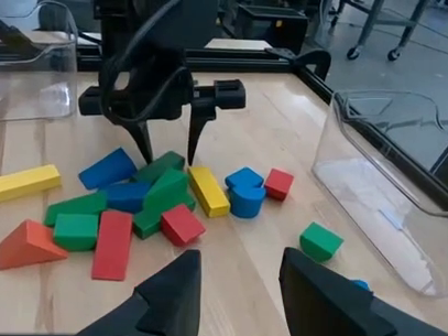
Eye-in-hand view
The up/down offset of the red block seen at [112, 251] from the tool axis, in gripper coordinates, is 11 cm down.
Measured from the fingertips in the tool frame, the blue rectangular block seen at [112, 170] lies 13 cm left, 6 cm down and 31 cm forward.
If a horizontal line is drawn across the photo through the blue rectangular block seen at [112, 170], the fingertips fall below it.
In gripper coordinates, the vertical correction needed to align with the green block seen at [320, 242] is 12 cm down.
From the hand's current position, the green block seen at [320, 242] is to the right.
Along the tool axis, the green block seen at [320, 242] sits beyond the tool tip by 24 cm.
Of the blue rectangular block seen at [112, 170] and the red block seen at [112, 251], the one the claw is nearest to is the red block.
